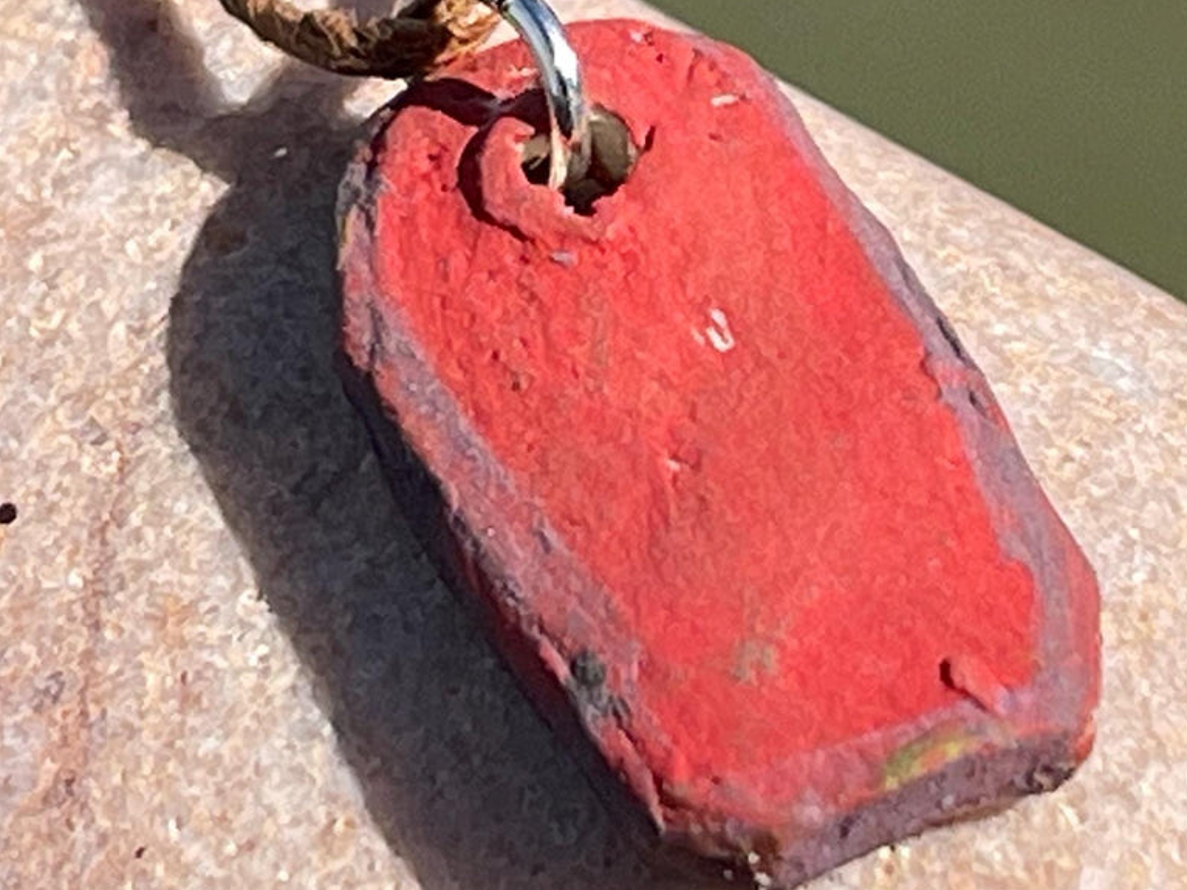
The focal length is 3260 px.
- depth of the red pendant seen at 709,463
Tell me briefly.
- Approximately 9.3 cm.
- Need depth of the metal ring seen at 534,41 from the camera. Tell me briefly.
- It's roughly 9.5 cm from the lens.
- need width of the red pendant seen at 709,463
Tell me briefly.
- 1.6 cm, roughly.
